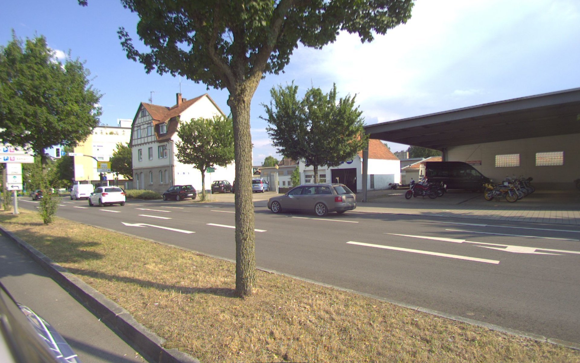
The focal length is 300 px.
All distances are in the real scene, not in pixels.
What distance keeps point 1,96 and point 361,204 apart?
12.5 meters

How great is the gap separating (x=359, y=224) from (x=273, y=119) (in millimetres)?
10004

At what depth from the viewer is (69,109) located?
9.40 metres

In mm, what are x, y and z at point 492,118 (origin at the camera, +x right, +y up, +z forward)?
(12664, 3695, 18414)

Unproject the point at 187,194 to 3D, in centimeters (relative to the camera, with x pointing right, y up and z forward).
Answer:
(-906, -130, 2794)

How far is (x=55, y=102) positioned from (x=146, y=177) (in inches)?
1265

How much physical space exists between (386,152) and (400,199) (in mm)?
19512

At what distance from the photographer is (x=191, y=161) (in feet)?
85.3

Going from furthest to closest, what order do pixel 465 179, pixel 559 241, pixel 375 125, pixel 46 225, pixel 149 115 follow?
pixel 149 115 > pixel 465 179 > pixel 375 125 > pixel 46 225 > pixel 559 241

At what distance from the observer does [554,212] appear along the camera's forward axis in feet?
40.9

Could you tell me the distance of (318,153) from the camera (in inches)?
688

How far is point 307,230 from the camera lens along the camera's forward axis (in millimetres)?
9546

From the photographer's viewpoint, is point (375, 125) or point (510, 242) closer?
point (510, 242)

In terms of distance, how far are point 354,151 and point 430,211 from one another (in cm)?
516

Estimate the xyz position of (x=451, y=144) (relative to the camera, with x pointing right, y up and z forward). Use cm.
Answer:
(1684, 354, 3051)

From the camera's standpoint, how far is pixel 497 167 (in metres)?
31.3

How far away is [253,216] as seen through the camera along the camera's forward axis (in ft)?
46.5

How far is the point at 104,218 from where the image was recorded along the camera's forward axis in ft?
48.3

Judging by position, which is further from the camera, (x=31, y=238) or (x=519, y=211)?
(x=519, y=211)

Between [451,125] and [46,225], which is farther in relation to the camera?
[451,125]

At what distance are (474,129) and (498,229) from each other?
16372 millimetres

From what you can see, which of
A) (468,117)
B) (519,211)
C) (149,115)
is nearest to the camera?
(519,211)

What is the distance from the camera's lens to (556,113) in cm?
1654
